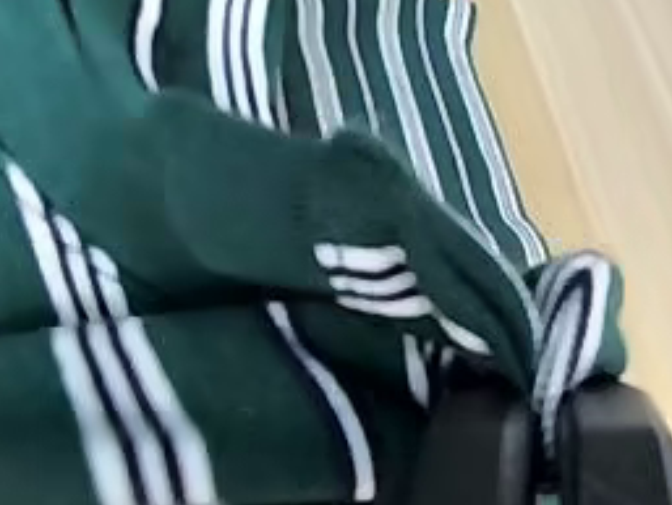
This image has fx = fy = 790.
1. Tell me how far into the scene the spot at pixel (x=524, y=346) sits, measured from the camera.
Close to 8.1 centimeters.
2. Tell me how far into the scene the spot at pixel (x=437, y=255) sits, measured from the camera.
Close to 8.9 centimeters.
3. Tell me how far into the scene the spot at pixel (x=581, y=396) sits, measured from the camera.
Close to 7.6 centimeters.
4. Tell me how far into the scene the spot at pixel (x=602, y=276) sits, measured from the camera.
Close to 8.5 centimeters.
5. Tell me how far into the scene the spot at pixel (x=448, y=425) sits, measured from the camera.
Close to 7.3 centimeters.
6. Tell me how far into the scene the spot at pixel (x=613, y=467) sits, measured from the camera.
Close to 6.6 centimeters.
